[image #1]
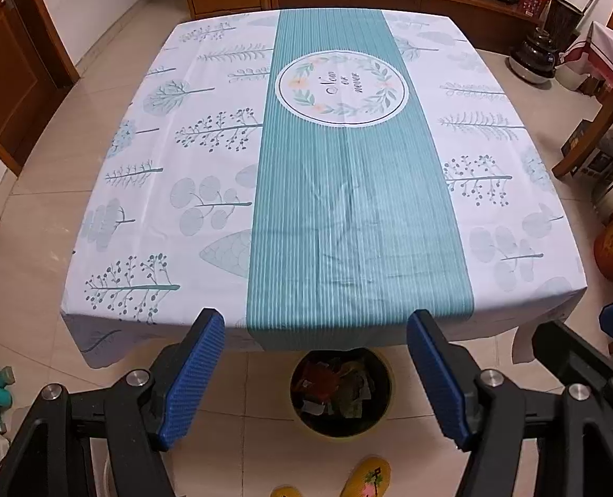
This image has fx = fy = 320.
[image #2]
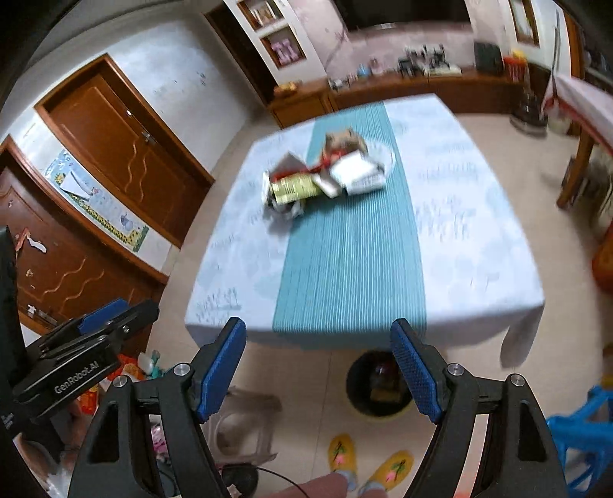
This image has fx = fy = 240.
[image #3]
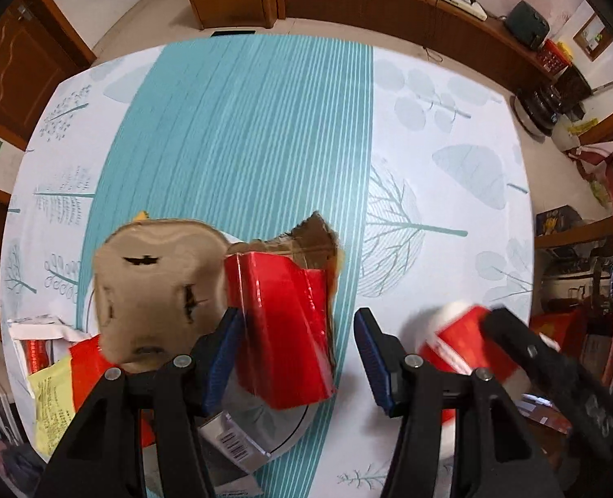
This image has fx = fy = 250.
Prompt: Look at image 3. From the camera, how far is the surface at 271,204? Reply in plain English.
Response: Depth: 170 mm.

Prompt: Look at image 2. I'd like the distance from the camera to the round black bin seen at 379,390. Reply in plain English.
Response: It's roughly 715 mm from the lens.

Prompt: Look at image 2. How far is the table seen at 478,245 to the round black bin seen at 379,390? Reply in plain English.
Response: About 634 mm, straight-line.

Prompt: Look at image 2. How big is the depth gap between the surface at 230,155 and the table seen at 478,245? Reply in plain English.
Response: The surface at 230,155 sits 2256 mm further back.

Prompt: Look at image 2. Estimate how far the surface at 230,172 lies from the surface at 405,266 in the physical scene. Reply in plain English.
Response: About 2424 mm, straight-line.

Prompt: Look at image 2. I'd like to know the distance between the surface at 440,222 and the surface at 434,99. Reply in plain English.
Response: About 489 mm apart.

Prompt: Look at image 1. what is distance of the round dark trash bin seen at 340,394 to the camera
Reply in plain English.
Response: 751 mm from the camera.

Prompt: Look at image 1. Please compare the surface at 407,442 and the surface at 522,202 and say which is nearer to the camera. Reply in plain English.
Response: The surface at 522,202 is in front.

